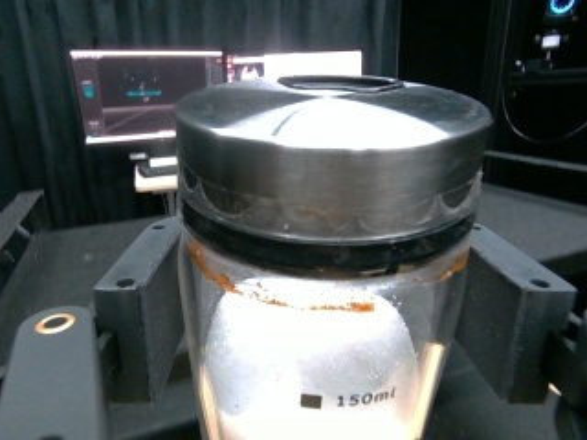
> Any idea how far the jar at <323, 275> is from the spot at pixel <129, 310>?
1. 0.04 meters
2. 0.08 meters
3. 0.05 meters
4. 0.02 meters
1
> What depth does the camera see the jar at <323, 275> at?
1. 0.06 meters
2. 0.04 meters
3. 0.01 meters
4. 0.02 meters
1
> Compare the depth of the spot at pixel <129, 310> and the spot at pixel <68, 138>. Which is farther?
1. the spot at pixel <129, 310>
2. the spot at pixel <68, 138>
2
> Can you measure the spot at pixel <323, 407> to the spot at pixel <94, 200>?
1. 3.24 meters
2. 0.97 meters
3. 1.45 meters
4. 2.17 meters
4
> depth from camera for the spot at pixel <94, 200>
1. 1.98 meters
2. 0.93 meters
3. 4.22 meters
1
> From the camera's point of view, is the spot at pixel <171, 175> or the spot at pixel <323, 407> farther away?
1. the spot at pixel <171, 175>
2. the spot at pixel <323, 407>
1
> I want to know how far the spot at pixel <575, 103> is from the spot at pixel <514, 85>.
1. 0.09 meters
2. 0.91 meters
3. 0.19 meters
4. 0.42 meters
3
